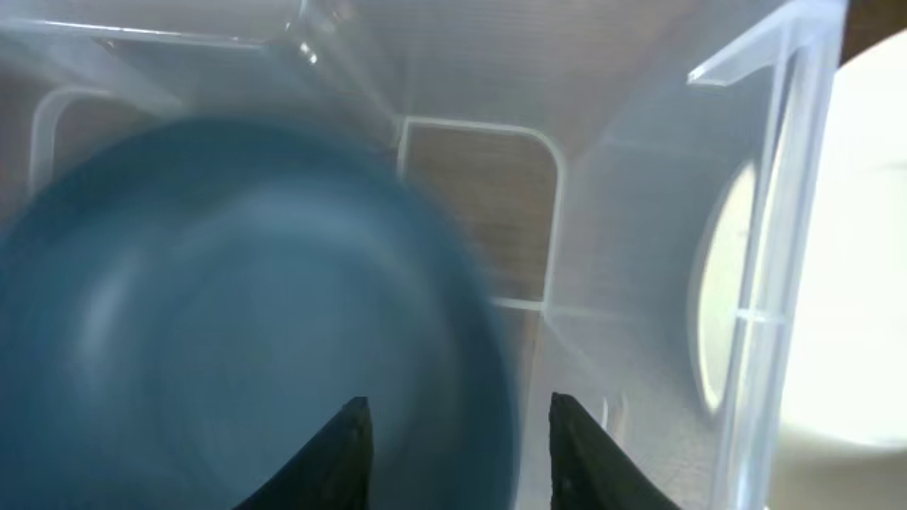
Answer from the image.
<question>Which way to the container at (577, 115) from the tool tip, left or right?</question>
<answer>I'd say right.</answer>
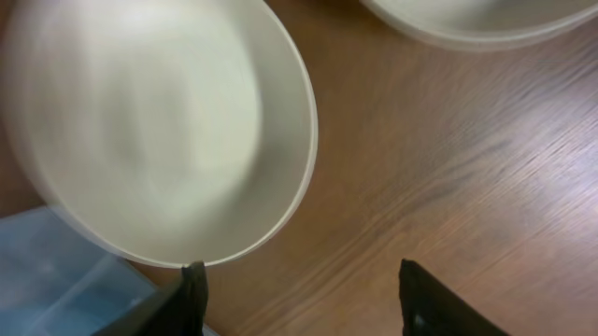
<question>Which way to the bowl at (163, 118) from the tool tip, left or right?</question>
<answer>I'd say left.</answer>
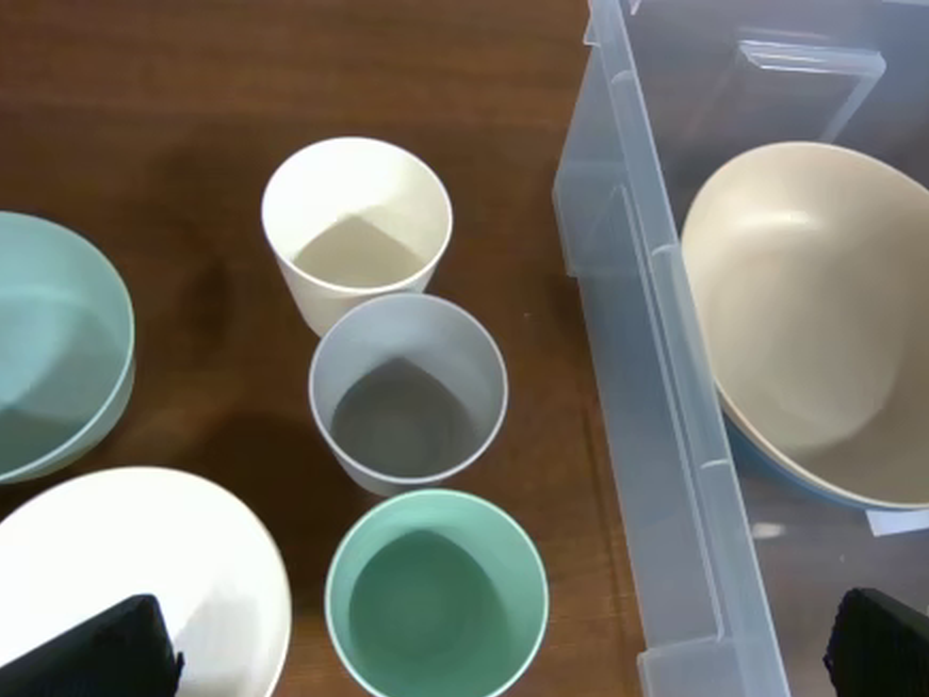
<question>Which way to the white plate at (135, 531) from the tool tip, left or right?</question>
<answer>I'd say left.</answer>
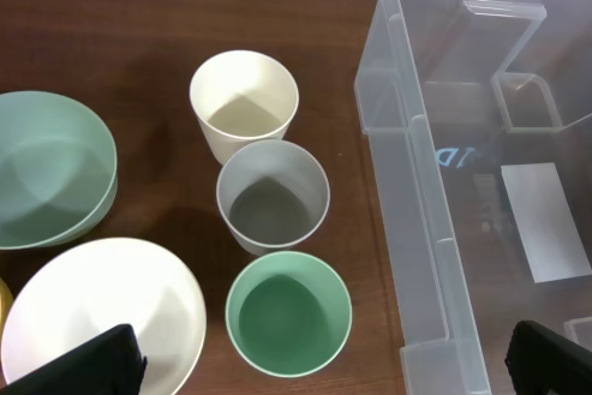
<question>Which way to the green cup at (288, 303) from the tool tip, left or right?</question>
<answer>I'd say left.</answer>
